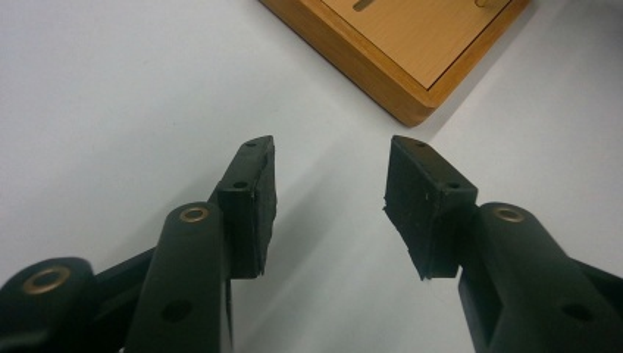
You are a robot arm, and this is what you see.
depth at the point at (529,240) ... 0.06 metres.
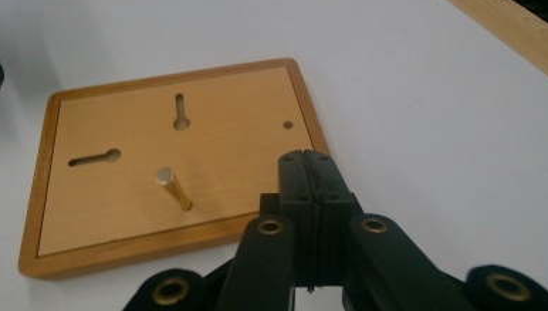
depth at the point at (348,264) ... 0.08 metres.
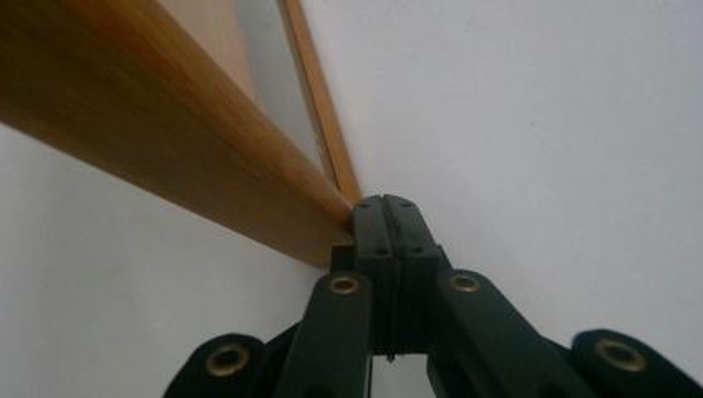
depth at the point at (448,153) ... 0.16 metres.
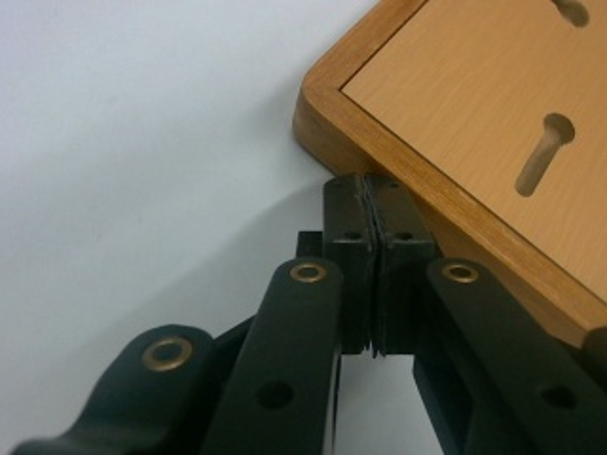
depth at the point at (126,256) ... 0.10 metres.
